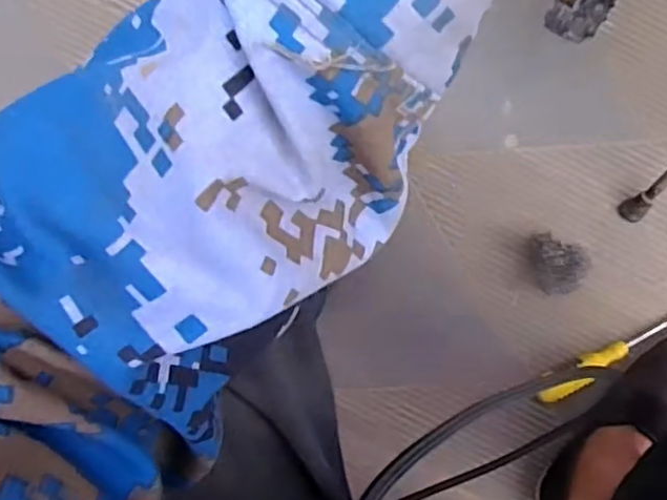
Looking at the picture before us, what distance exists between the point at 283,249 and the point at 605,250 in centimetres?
63.0

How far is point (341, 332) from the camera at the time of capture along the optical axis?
0.73 m

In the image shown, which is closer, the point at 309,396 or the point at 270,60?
the point at 270,60

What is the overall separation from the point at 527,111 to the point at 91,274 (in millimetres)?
644

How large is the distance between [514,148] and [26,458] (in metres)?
0.65

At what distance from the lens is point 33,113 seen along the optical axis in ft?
0.64

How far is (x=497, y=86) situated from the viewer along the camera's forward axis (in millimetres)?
733

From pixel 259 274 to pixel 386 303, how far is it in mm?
558

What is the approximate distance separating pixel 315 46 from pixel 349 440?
2.105 ft

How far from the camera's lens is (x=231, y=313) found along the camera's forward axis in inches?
7.47

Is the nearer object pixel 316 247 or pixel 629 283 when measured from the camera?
pixel 316 247

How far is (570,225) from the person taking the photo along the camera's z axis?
0.74m

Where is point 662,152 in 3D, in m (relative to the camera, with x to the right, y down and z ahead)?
(0.369, -0.109, 0.756)

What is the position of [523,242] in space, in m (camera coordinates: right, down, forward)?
(0.208, -0.009, 0.744)

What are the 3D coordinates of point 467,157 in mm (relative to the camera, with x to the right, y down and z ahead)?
(145, -100, 733)

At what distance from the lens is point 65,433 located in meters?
0.19

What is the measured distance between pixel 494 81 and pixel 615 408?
370 mm

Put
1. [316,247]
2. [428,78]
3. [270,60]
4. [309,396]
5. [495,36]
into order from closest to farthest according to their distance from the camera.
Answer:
1. [270,60]
2. [428,78]
3. [316,247]
4. [309,396]
5. [495,36]

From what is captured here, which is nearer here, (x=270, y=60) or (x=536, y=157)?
(x=270, y=60)

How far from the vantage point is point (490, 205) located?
0.74 m

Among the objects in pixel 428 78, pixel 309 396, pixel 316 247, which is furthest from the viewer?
pixel 309 396

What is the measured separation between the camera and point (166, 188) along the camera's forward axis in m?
0.18

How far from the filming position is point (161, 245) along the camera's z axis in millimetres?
192
